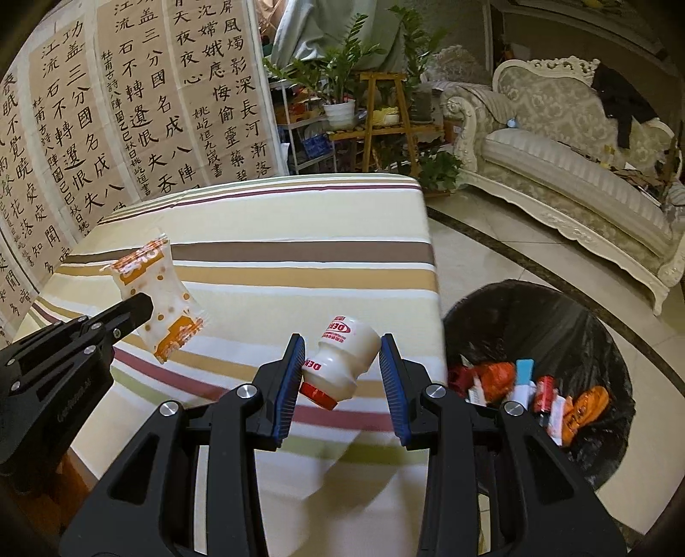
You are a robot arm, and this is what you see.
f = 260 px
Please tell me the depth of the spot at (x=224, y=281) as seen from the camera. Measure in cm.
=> 23.7 cm or so.
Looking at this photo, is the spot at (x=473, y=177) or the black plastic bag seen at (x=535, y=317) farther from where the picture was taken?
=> The spot at (x=473, y=177) is further.
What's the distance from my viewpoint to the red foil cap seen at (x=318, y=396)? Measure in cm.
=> It's about 9.6 cm away.
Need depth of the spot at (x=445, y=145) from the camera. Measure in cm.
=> Roughly 228.8 cm.
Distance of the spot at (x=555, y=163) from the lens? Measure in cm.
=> It's about 90.2 cm away.
